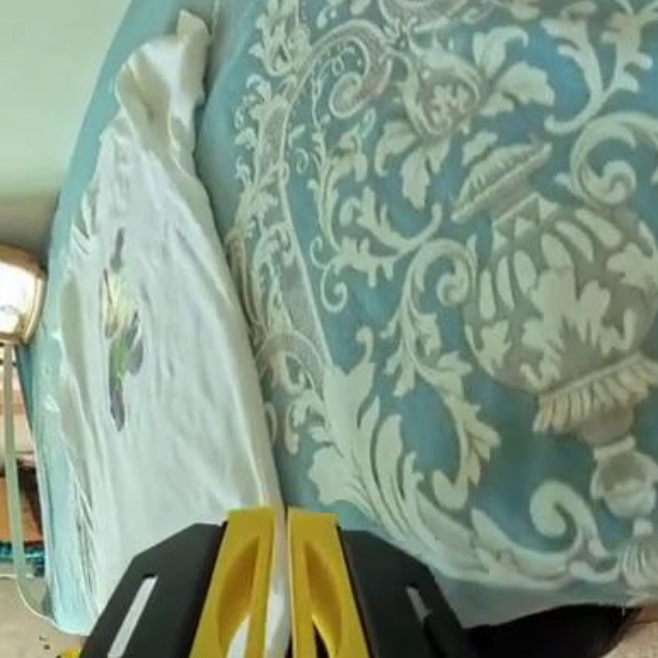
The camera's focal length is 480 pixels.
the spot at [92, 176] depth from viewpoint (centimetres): 88.2
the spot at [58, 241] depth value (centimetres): 114.1
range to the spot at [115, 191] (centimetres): 72.4
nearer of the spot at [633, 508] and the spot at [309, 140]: spot at [633, 508]
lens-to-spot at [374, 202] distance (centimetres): 25.4
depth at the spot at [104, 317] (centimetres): 70.5
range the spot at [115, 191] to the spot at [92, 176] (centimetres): 21.5
